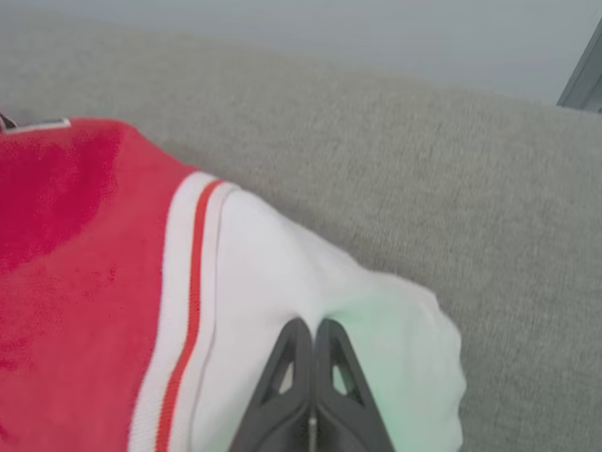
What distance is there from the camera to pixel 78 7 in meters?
0.558

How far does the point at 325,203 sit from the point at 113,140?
9.6 cm

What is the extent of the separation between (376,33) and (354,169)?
0.296 metres

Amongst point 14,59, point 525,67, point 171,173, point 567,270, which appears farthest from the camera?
point 525,67

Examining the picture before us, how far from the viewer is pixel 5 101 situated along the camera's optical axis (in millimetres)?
279

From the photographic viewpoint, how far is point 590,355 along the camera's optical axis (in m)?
0.184

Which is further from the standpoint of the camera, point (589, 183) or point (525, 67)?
point (525, 67)

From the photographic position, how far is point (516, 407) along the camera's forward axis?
0.176 meters

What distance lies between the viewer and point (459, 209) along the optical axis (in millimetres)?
222

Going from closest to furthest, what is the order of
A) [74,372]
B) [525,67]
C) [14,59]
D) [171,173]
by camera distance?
[74,372]
[171,173]
[14,59]
[525,67]

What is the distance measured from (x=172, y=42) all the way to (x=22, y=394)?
225 millimetres

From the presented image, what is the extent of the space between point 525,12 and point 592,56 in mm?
93

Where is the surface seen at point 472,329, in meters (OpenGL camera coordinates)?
(0.070, -0.043, -0.191)

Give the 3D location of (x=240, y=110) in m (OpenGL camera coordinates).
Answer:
(-0.033, 0.062, -0.263)

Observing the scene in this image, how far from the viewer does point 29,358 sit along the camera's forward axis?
152 millimetres

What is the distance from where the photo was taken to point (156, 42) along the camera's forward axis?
29.9 centimetres

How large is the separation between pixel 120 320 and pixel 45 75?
0.207 meters

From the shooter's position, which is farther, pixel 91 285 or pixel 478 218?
pixel 478 218

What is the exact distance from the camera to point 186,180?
0.171 m

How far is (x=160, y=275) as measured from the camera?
0.156 m

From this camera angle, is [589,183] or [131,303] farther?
[589,183]

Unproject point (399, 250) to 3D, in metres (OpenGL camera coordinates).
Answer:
(0.044, -0.011, -0.211)

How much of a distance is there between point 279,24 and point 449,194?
13.98 inches
